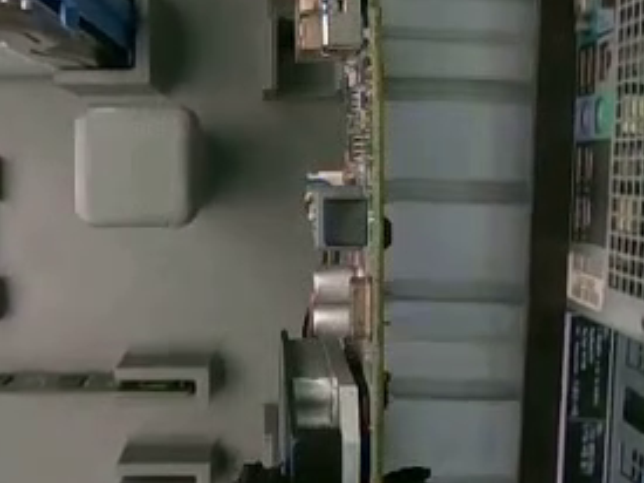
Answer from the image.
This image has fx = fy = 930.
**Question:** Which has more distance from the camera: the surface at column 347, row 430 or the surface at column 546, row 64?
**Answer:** the surface at column 546, row 64

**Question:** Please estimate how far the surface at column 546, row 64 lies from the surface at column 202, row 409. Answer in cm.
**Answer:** roughly 18.8cm

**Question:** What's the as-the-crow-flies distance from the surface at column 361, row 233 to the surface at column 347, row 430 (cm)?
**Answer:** roughly 3.3cm

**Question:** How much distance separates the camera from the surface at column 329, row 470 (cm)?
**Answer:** roughly 14.3cm

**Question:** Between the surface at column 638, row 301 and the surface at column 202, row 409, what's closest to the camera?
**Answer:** the surface at column 638, row 301

